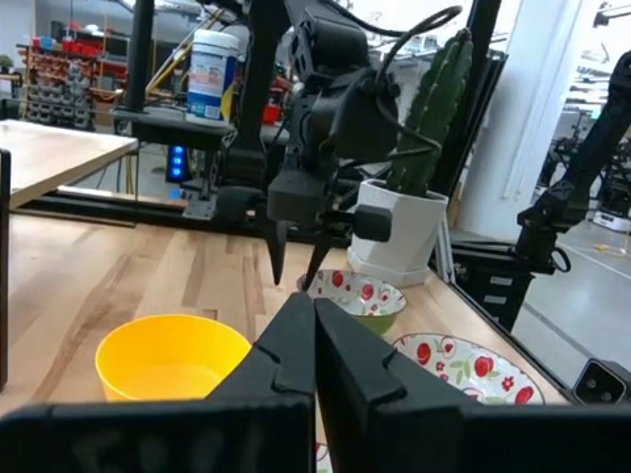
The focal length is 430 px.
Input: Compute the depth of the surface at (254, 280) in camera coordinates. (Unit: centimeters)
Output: 67.3cm
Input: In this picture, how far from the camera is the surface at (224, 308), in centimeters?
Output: 57.0cm
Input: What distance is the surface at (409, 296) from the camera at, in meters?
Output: 0.740m
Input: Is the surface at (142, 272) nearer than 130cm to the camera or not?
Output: yes
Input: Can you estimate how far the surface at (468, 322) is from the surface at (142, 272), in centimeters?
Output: 51.1cm
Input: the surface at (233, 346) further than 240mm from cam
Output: yes
